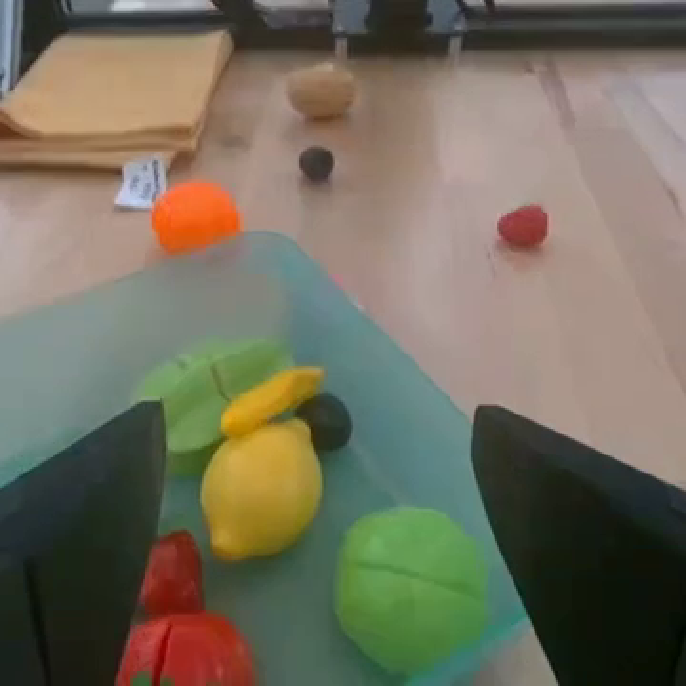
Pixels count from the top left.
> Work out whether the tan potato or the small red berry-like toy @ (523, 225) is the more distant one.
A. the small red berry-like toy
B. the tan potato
B
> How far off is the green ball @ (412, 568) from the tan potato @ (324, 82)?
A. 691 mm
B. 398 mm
B
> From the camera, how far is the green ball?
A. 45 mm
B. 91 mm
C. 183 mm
C
